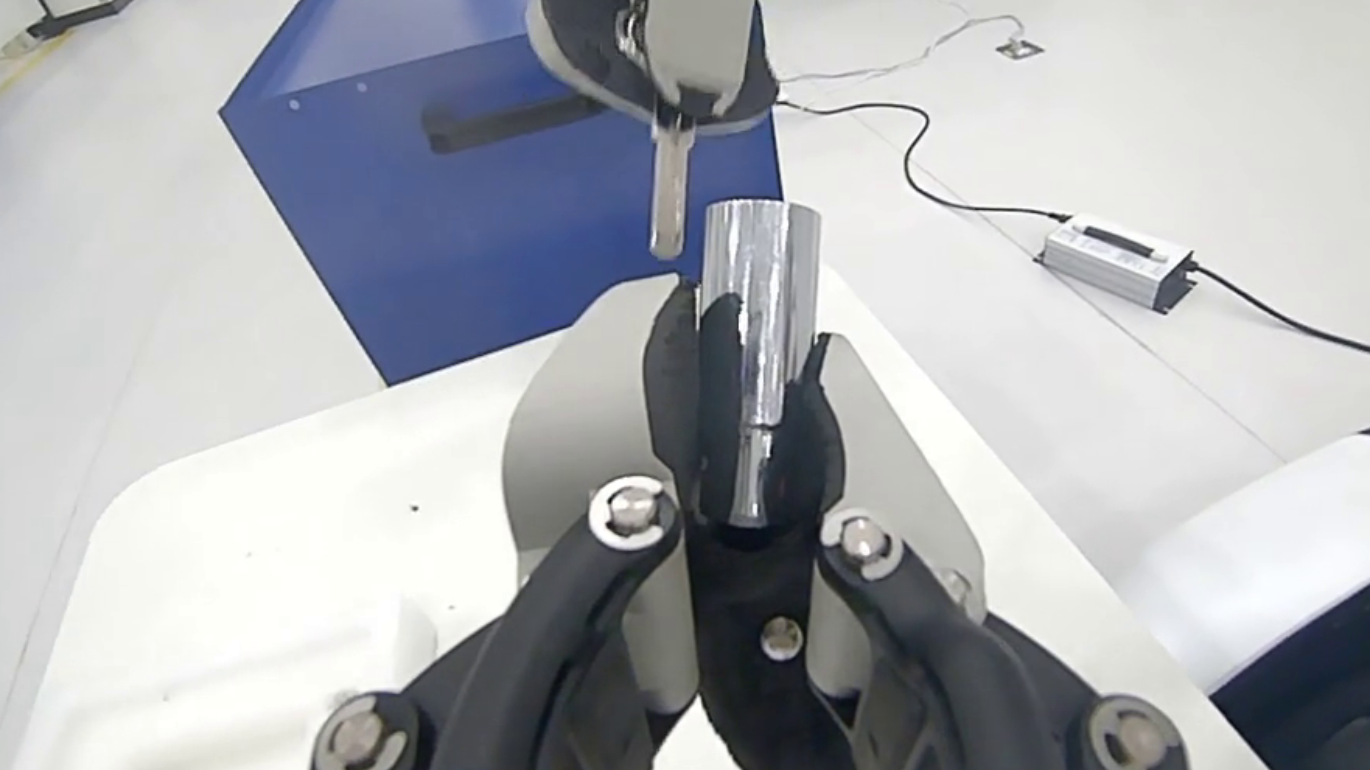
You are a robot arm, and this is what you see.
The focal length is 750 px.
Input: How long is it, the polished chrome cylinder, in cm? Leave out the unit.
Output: 4.9
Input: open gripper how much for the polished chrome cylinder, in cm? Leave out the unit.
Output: 1.5
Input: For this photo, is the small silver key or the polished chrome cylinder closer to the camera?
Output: polished chrome cylinder
